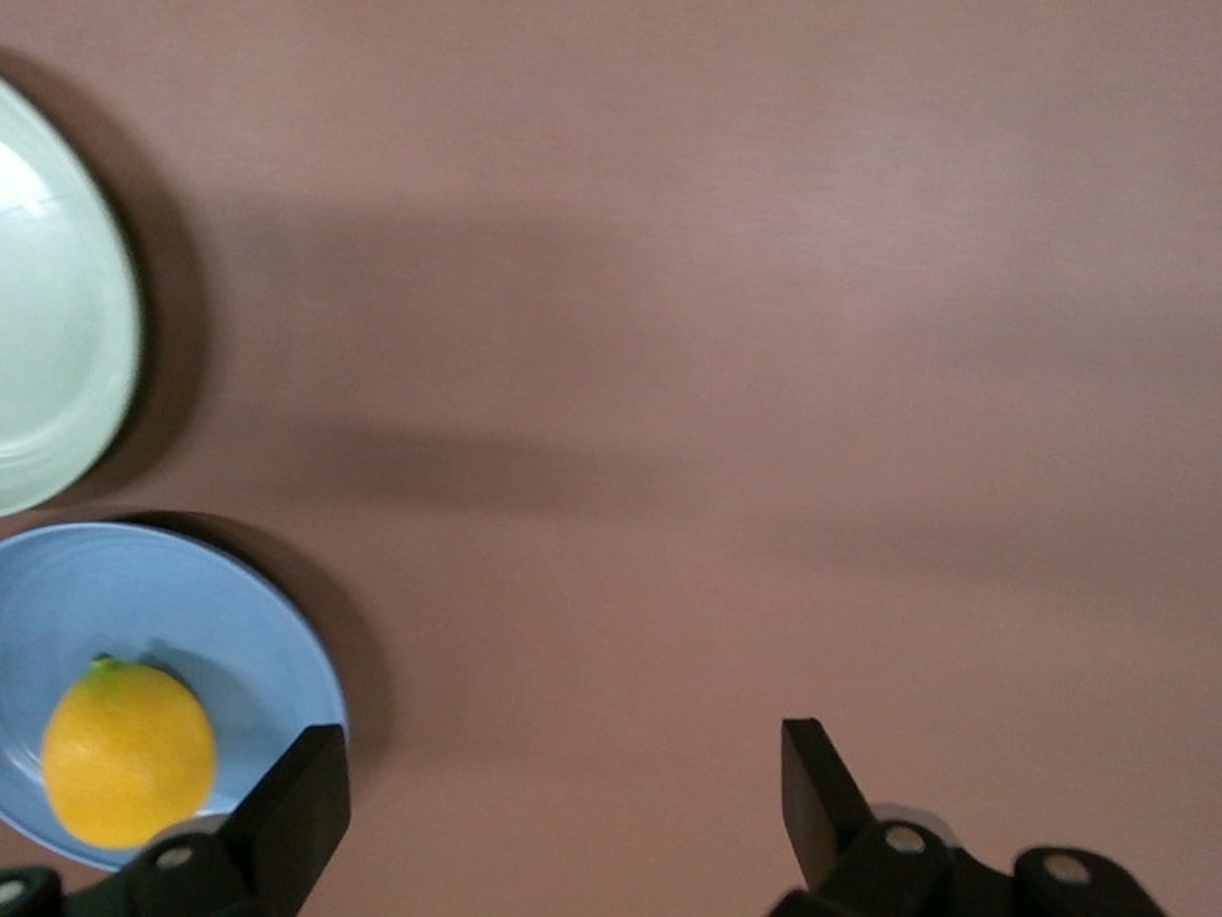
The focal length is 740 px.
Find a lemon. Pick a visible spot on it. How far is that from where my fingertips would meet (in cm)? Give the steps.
Where the fingertips would meet: at (567, 730), depth: about 16.4 cm
Lemon: at (128, 746), depth: about 33.3 cm
Ahead = object depth - fingertip depth = 33.3 - 16.4 = 16.9 cm
Right of the fingertips: about -21.1 cm
Down from the fingertips: about 7.0 cm
Total distance = sqrt(ahead^2 + right^2 + down^2) = sqrt(16.9^2 + (-21.1)^2 + 7.0^2) = 27.9 cm
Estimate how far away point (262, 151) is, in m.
0.303
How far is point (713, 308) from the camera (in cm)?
32.0
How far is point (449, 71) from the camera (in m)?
0.293
